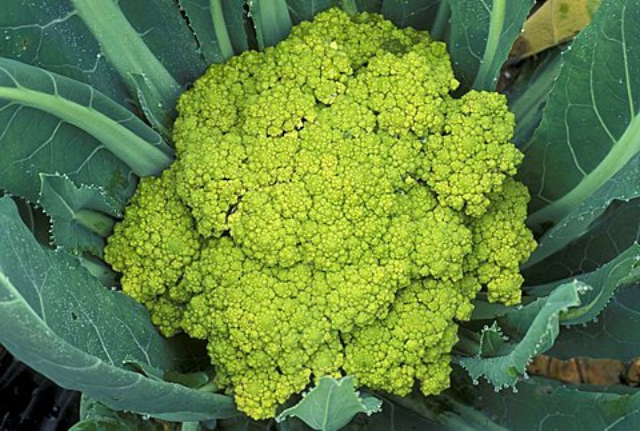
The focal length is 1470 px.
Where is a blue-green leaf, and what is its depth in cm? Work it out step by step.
Position in the image: (531, 340)
Opposite edges: (475, 380), (580, 283)
Size in the image = sqrt((580 - 475)^2 + (380 - 283)^2) = 143 px
Actual size: about 5.8 cm
Depth = focal length * actual size / size in the image = 1470 * 5.8 / 143 = 59.6 cm
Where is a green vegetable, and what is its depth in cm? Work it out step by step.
Position in the image: (330, 214)
Opposite edges: (154, 314), (510, 114)
Size in the image = sqrt((510 - 154)^2 + (314 - 114)^2) = 408 px
Actual size: about 18.3 cm
Depth = focal length * actual size / size in the image = 1470 * 18.3 / 408 = 65.9 cm
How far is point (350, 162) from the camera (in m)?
0.649
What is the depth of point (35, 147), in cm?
64.5
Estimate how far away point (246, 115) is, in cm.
66.3
